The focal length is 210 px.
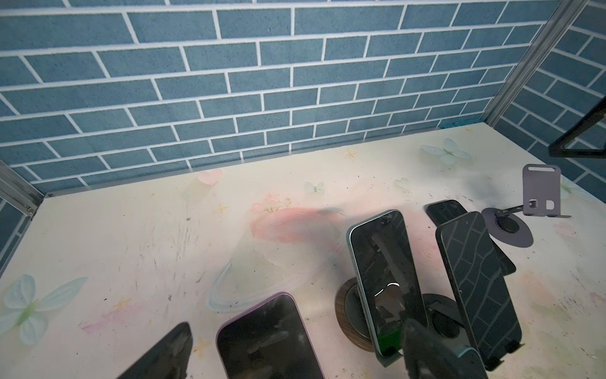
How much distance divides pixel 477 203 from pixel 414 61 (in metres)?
0.317

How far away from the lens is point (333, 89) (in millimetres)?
470

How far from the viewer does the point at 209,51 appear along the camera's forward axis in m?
0.363

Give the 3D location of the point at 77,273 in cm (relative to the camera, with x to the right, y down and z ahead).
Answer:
(-34.7, 9.7, 33.8)

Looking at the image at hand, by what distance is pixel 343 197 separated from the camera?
1.455 feet

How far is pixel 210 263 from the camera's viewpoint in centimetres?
35.1

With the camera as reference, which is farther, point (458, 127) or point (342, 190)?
point (458, 127)

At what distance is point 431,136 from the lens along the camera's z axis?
1.920 ft

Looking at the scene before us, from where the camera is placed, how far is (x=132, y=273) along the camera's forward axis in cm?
33.8

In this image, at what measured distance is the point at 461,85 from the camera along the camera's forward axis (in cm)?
55.5

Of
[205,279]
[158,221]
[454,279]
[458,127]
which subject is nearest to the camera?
[454,279]

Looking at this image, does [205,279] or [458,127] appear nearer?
[205,279]

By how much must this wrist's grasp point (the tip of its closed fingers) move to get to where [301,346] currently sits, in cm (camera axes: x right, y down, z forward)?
(0.7, 6.3, 9.3)

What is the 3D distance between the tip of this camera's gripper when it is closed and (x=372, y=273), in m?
0.163

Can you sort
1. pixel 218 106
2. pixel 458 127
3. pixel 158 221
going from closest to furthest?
1. pixel 158 221
2. pixel 218 106
3. pixel 458 127

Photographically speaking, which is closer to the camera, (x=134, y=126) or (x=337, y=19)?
(x=337, y=19)

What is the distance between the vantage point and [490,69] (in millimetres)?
542

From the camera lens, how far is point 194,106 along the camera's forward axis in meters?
0.420

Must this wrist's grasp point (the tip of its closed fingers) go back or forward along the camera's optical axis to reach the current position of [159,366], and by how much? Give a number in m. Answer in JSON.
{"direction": "back", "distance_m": 0.027}

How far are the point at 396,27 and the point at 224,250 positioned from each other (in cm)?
51.0

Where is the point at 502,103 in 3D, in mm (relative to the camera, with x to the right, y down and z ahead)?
(599, -281, 615)

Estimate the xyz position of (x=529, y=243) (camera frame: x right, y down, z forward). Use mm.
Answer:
(428, 60, 386)

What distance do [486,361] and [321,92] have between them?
48.2 centimetres

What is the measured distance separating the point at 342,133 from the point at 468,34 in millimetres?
317

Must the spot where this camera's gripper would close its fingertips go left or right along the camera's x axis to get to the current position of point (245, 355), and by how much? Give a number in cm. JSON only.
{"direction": "left", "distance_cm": 3.9}

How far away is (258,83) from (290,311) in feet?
1.300

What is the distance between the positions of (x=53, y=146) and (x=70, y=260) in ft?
0.704
